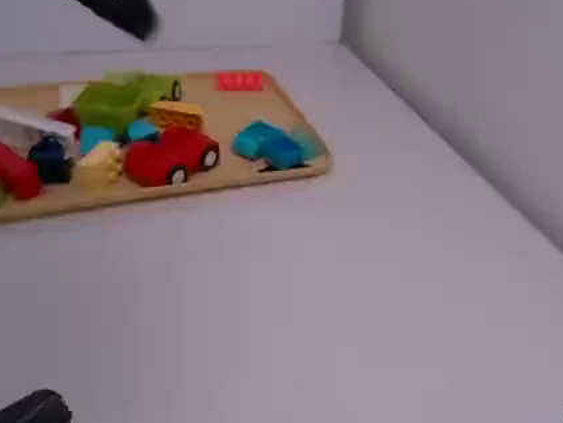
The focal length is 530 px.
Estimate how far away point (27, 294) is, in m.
0.41
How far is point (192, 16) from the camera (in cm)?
81.1
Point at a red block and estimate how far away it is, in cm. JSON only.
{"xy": [19, 175], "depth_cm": 47.3}
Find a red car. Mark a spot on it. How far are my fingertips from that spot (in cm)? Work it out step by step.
Where the fingertips would meet: at (320, 417), depth ~ 9.5 cm
Red car: at (186, 152), depth ~ 53.4 cm
Forward = object depth - fingertip depth = 53.4 - 9.5 = 43.9 cm
Right of the fingertips ~ -13.4 cm
Down from the fingertips ~ -10.9 cm
Straight-line distance = sqrt(forward**2 + right**2 + down**2) = sqrt(43.9**2 + (-13.4)**2 + (-10.9)**2) = 47.2 cm
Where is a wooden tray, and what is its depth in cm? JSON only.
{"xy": [230, 111], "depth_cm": 67.0}
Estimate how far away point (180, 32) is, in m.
0.82
